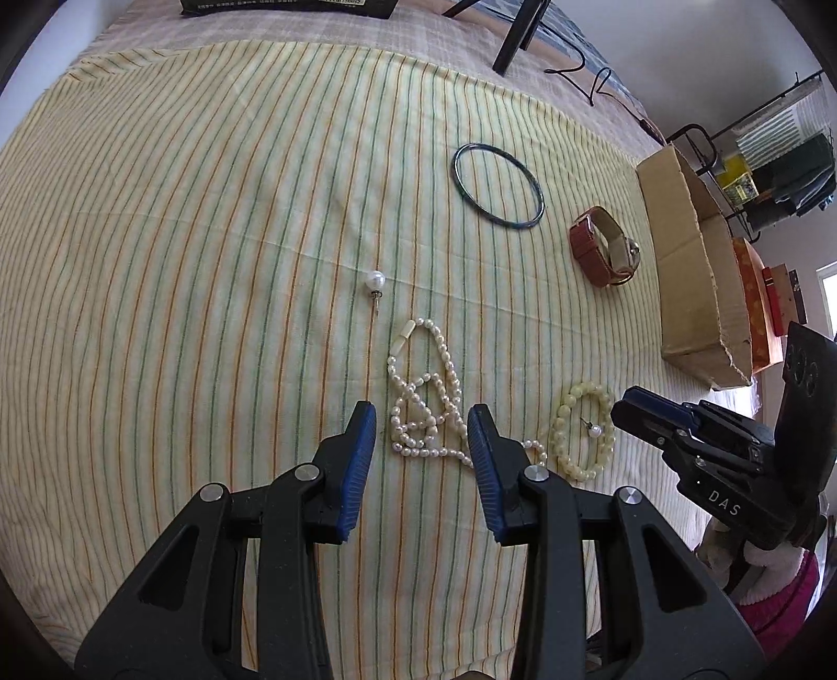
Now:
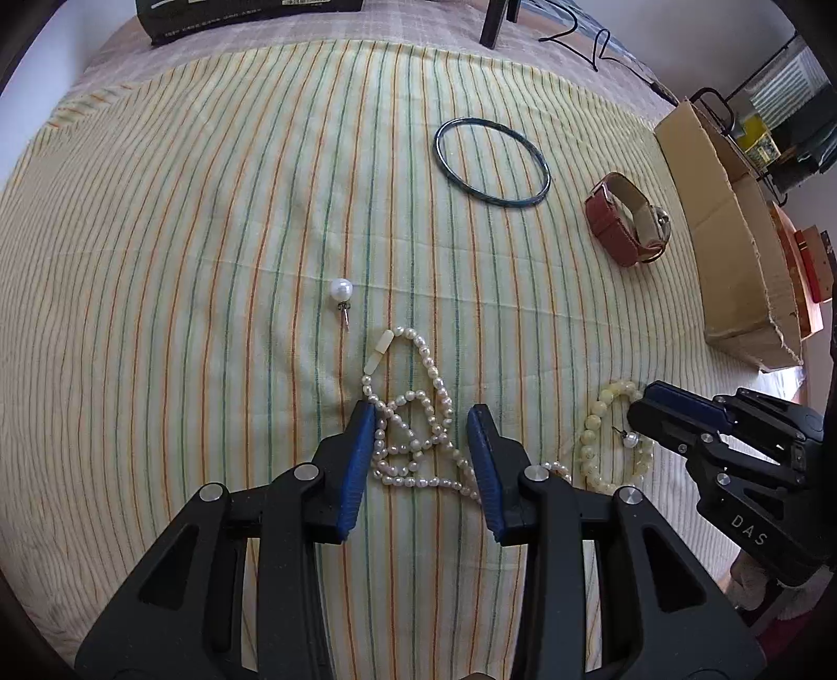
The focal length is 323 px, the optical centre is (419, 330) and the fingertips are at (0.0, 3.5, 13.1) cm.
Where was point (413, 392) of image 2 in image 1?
[429, 374]
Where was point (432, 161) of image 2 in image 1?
[450, 179]
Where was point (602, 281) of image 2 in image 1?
[578, 297]
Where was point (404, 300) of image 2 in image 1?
[424, 295]
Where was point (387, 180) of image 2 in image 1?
[414, 191]
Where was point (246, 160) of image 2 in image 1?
[289, 151]
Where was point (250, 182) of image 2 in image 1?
[293, 172]
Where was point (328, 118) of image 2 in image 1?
[363, 124]
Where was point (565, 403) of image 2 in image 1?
[544, 394]
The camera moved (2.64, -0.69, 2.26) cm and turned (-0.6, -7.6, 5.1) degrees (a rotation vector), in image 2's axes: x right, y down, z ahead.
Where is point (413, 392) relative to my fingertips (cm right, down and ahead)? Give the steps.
Match in image 1: (429, 374)
Lens distortion: small
With the camera's turn undone = (429, 374) rotated by (0.6, 7.6, -5.1) degrees = (476, 368)
Disparity in x = 476 - 413 = 63 px
Pixels from centre = 476 - 419 = 57 px
Depth = (focal length × move right - pixels from centre × move ahead) / disparity = (323 × 2.64 - 57 × 2.26) / 63 = (852.72 - 128.82) / 63 = 723.9 / 63 = 11.5 cm
Right of the camera = (x - centre x) × depth / focal length = (413 - 419) × 11.5 / 323 = -0.2 cm
Down from the camera = (y - centre y) × depth / focal length = (392 - 330) × 11.5 / 323 = 2.2 cm
Offset = (right, down, depth) - fingertips = (-0.2, 2.2, 11.5) - (0.0, 3.5, 13.1) = (-0.2, -1.3, -1.6) cm
Is that point where the fingertips would close? maybe
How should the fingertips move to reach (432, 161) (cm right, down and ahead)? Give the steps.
Match in image 1: (450, 179)
Lens distortion: noticeable, but triangulation still works here
With the camera's turn undone = (450, 179) rotated by (0.6, 7.6, -5.1) degrees = (480, 168)
Disparity in x = 480 - 432 = 48 px
Pixels from centre = 480 - 419 = 61 px
Depth = (focal length × move right - pixels from centre × move ahead) / disparity = (323 × 2.64 - 61 × 2.26) / 48 = (852.72 - 137.86) / 48 = 714.86 / 48 = 14.9 cm
Right of the camera ≈ 0.6 cm
Down from the camera ≈ -8.6 cm
Offset = (right, down, depth) - fingertips = (0.6, -8.6, 14.9) - (0.0, 3.5, 13.1) = (0.6, -12.1, 1.8) cm
Is that point where the fingertips would close? no
